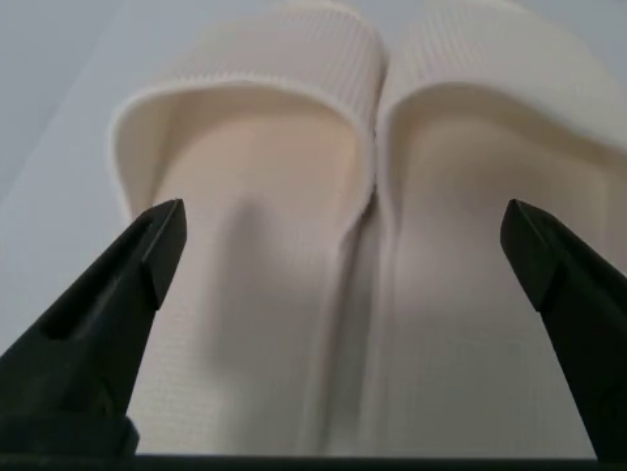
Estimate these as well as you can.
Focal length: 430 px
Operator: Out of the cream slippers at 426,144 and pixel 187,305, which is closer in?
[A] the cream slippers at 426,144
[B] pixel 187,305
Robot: [B]
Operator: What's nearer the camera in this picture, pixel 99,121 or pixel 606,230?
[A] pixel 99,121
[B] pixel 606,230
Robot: [B]
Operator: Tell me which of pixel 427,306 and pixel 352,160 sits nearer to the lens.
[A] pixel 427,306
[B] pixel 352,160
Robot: [A]
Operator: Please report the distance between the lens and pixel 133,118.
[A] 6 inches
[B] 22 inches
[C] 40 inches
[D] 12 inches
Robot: [A]
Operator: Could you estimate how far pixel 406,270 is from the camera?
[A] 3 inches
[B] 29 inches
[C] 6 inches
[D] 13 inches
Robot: [C]
